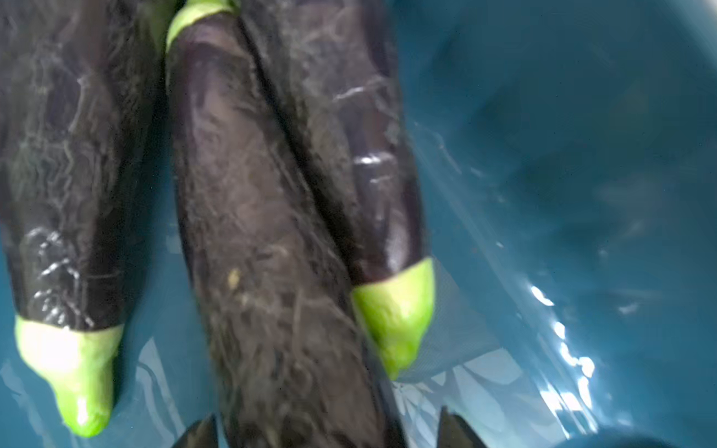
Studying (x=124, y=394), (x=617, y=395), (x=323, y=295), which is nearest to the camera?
(x=323, y=295)

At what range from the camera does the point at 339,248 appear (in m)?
0.09

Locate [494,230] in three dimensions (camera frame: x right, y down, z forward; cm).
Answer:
(4.6, 0.2, 13.1)

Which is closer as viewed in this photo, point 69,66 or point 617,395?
point 69,66

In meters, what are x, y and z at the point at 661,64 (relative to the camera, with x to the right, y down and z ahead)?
(0.061, -0.030, 0.082)

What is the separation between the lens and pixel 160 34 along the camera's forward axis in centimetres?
9.3

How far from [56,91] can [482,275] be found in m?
0.13

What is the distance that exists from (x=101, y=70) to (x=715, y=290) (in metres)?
0.15

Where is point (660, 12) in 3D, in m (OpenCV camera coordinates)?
(0.058, -0.038, 0.078)

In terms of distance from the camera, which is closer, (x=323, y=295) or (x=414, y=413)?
(x=323, y=295)

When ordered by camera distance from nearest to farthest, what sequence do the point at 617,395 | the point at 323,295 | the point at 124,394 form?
the point at 323,295
the point at 124,394
the point at 617,395

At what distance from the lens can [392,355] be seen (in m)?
0.10

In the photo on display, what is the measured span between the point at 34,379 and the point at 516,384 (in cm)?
15.5

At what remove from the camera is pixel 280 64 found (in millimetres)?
92

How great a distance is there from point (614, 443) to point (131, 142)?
0.17 meters

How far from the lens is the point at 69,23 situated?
82mm

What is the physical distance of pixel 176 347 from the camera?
0.11m

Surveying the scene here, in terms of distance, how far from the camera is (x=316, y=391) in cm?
7.5

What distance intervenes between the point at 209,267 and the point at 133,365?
5.6 centimetres

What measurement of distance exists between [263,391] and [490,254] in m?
0.09

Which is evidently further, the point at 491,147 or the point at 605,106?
the point at 491,147

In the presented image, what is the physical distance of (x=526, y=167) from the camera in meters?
0.12

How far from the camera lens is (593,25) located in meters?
0.09
